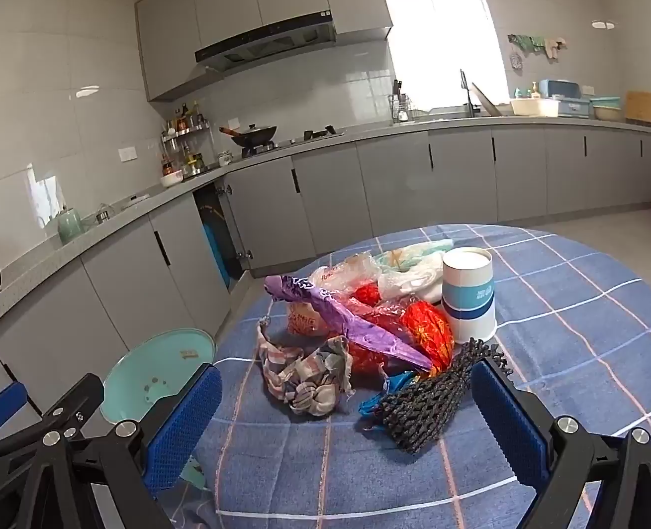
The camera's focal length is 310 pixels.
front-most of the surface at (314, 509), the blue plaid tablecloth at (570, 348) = surface at (314, 509)
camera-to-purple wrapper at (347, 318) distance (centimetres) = 28.2
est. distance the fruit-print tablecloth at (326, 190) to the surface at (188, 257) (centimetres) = not in the image
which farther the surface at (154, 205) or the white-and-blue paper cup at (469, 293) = surface at (154, 205)
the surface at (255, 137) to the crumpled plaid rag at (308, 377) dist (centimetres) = 189.4
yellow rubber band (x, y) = not in this picture
